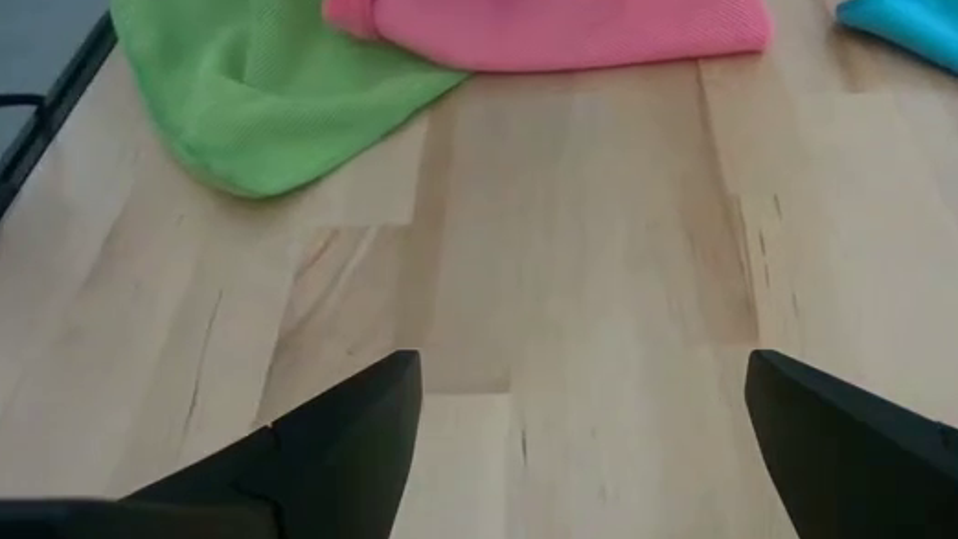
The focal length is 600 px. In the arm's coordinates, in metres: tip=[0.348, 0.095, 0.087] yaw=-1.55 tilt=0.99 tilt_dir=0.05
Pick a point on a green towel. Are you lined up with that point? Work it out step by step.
Green towel: at (274, 94)
Spot straight below the gripper: (587, 512)
Error right in the image ≈ -0.145 m
Error up in the image ≈ 0.192 m
Image right, in the arm's axes = (cos(yaw), sin(yaw)) = (cos(-1.55), sin(-1.55)) = (0.021, -1.000)
Image up, in the arm's axes = (-sin(yaw), cos(yaw)) = (1.000, 0.021)
Move = error right × image right + error up × image up = -0.145 × (0.021, -1.000) + 0.192 × (1.000, 0.021) = (0.189, 0.149) m
Target = tip + move = (0.348, 0.095) + (0.189, 0.149) = (0.537, 0.244) m
Length of the move = √(0.189² + 0.149²) = 0.241 m
Lined up (within 0.02 m)? 0.241 ≥ 0.02, so no
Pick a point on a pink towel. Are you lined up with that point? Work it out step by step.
Pink towel: at (589, 0)
Spot straight below the gripper: (587, 512)
Error right in the image ≈ 0.012 m
Error up in the image ≈ 0.257 m
Image right, in the arm's axes = (cos(yaw), sin(yaw)) = (cos(-1.55), sin(-1.55)) = (0.021, -1.000)
Image up, in the arm's axes = (-sin(yaw), cos(yaw)) = (1.000, 0.021)
Move = error right × image right + error up × image up = 0.012 × (0.021, -1.000) + 0.257 × (1.000, 0.021) = (0.257, -0.007) m
Target = tip + move = (0.348, 0.095) + (0.257, -0.007) = (0.605, 0.088) m
Length of the move = √(0.257² + (-0.007)²) = 0.257 m
Lined up (within 0.02 m)? 0.257 ≥ 0.02, so no
